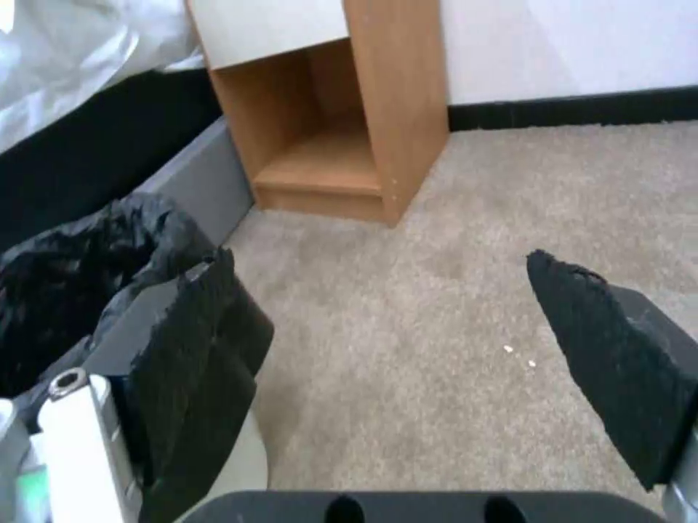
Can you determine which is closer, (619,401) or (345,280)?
(619,401)

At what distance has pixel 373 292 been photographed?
0.600 metres

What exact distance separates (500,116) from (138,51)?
2.454 ft

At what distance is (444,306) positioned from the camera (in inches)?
20.97

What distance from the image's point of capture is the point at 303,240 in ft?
2.522

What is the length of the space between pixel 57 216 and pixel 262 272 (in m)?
0.362

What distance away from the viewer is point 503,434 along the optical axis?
390 millimetres

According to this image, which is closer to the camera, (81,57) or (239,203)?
(81,57)

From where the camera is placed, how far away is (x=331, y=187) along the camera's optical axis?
0.742 meters

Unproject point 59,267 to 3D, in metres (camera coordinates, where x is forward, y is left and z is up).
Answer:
(0.362, 0.298, -0.004)

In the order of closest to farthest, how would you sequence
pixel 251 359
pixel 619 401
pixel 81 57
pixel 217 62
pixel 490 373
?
1. pixel 619 401
2. pixel 251 359
3. pixel 490 373
4. pixel 81 57
5. pixel 217 62

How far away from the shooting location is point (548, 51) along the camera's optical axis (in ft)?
2.292

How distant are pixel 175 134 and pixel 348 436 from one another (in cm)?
64.8

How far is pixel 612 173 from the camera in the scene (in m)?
0.607

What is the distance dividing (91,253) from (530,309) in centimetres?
53.6

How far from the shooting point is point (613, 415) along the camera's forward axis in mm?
86

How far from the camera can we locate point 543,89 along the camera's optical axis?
2.432 feet

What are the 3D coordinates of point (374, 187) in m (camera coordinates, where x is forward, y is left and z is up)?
(0.685, -0.047, 0.110)

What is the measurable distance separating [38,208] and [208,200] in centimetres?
29.9

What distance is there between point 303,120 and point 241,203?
26.1cm

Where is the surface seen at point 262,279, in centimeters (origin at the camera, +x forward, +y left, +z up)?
(72.4, 17.9, -2.5)

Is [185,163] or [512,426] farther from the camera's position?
[185,163]

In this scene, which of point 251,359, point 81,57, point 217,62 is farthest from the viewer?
point 217,62
